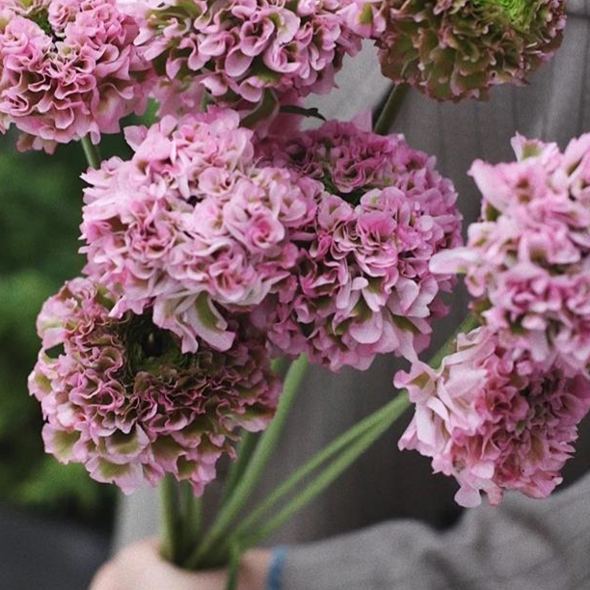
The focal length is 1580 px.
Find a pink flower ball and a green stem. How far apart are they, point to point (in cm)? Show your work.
Pink flower ball: at (143, 393), depth ~ 49.6 cm
Green stem: at (341, 461), depth ~ 57.8 cm
Difference in the image plane ~ 7.3 cm
Depth difference = 57.8 - 49.6 = 8.2 cm
Straight-line distance = sqrt(difference in the image plane**2 + depth difference**2) = sqrt(7.3**2 + 8.2**2) = 11.0 cm
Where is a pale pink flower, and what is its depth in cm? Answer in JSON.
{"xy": [362, 249], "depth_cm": 47.6}
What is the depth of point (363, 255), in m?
0.47
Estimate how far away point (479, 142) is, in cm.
63.1
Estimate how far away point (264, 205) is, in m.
0.46
